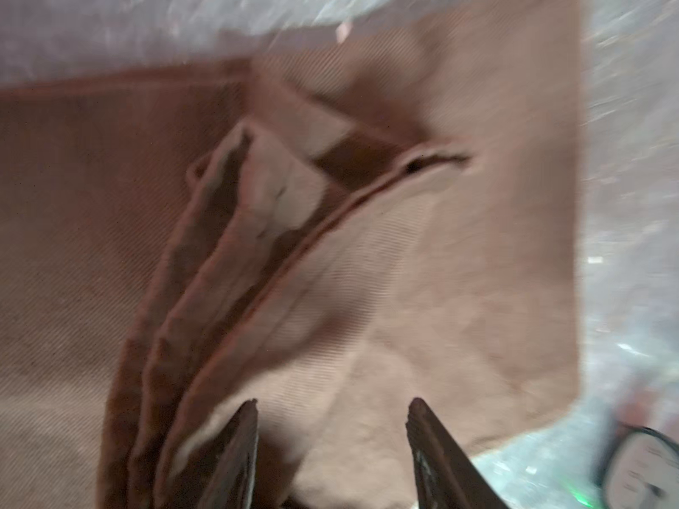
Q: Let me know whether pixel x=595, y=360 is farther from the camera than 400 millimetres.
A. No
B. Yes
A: A
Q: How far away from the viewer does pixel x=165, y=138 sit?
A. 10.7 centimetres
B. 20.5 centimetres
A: A
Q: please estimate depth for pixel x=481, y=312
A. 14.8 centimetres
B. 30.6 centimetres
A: A
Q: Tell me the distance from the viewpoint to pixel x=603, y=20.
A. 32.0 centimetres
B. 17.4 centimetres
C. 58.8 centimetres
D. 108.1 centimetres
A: B
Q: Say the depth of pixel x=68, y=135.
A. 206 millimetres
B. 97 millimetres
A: B
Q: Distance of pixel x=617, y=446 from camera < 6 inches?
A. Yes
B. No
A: B
